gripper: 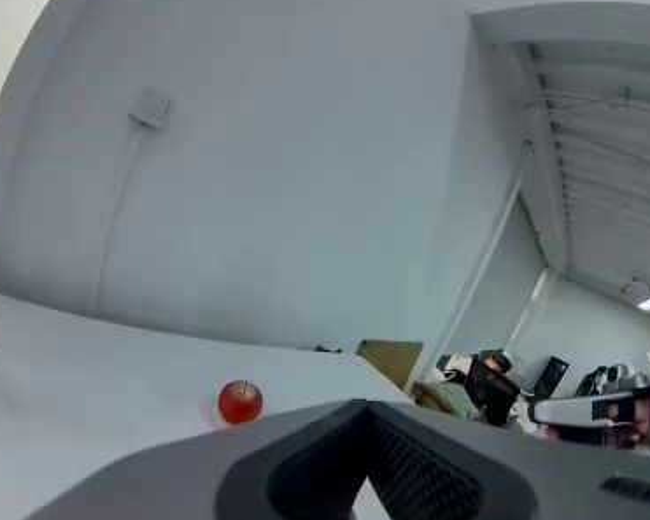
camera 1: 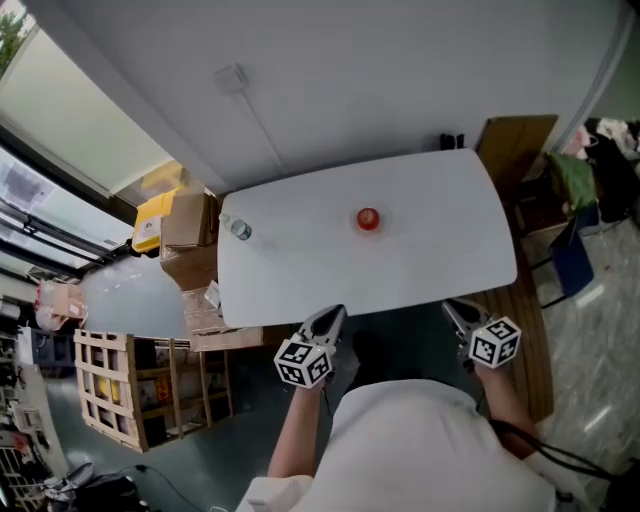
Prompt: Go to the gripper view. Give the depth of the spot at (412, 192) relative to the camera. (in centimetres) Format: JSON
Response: {"estimate_cm": 108.2}

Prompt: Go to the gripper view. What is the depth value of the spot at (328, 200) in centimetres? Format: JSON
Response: {"estimate_cm": 86.5}

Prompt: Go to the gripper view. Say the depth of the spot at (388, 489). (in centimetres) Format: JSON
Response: {"estimate_cm": 8.2}

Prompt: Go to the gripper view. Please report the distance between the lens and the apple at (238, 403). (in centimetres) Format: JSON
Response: {"estimate_cm": 41.8}

